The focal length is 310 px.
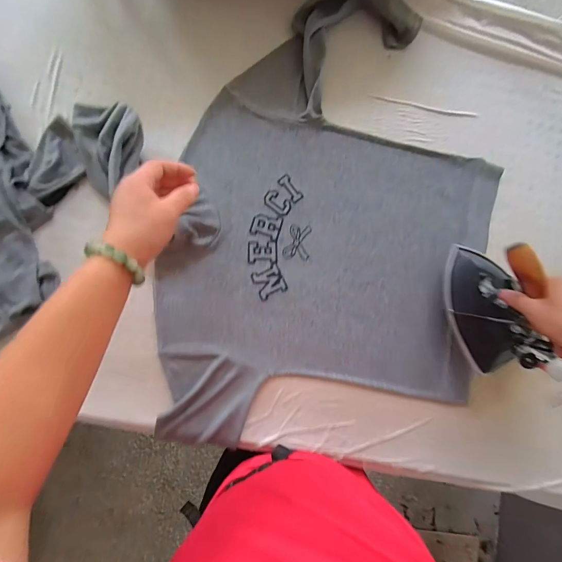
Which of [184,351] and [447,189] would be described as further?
[447,189]

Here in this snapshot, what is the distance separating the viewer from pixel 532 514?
4.394 ft

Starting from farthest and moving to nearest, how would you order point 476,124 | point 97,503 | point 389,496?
point 389,496
point 97,503
point 476,124

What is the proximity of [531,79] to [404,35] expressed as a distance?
26.7cm

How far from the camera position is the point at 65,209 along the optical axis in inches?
19.53

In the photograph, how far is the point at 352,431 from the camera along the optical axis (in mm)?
524

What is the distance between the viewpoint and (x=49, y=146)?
1.612 ft

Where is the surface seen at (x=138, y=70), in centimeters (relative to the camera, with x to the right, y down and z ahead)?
(-24.4, -36.0, 52.5)

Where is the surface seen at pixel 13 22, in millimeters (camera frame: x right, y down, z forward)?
(-455, -438, 515)

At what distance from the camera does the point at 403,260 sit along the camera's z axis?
21.78 inches

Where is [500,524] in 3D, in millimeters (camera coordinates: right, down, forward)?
(1022, 1138, 1435)

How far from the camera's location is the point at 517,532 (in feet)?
4.537

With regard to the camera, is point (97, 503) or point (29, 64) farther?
point (97, 503)

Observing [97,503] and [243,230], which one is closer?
[243,230]

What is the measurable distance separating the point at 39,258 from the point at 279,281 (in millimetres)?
387

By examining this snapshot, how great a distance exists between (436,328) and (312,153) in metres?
0.380

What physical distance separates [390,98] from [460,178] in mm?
197

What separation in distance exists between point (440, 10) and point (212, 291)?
0.689m

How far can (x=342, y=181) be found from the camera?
0.556 meters

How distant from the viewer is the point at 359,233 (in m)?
0.551

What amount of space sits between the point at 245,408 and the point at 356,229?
0.360m

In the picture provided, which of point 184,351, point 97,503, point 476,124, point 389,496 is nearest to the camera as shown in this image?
point 184,351

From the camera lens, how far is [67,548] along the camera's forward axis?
122.6 cm
